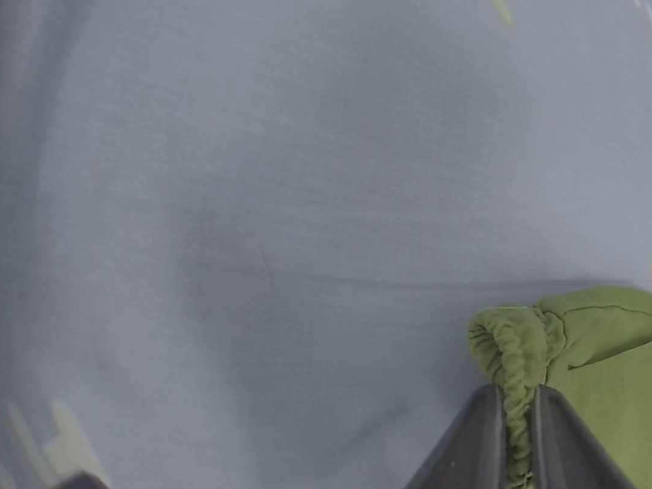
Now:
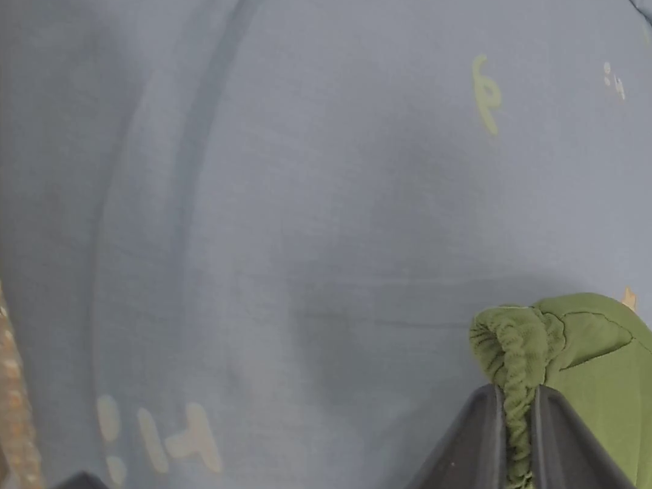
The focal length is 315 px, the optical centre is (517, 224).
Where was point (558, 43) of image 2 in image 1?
out of view
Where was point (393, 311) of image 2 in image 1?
[351, 262]
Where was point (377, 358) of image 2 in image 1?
[327, 336]
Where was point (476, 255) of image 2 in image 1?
[481, 183]
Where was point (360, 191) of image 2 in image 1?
[303, 72]
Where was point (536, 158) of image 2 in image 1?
[561, 67]
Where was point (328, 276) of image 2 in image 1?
[243, 203]
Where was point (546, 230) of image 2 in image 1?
[573, 160]
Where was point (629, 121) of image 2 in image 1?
out of view
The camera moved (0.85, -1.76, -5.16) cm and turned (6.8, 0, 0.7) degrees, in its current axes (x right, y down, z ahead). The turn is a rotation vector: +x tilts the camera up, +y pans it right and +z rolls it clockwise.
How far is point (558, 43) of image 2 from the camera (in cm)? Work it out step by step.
Match in image 1: out of view, so can't triangulate
Estimated depth ≈ 25.2 cm
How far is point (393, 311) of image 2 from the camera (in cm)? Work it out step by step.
Match in image 1: (351, 262)
Lens distortion: too large to triangulate
Estimated depth ≈ 13.2 cm
